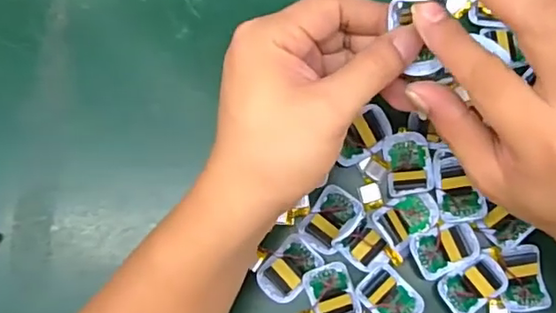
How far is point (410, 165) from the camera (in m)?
0.369
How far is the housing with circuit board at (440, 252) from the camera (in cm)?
37.0
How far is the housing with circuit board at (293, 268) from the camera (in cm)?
37.0
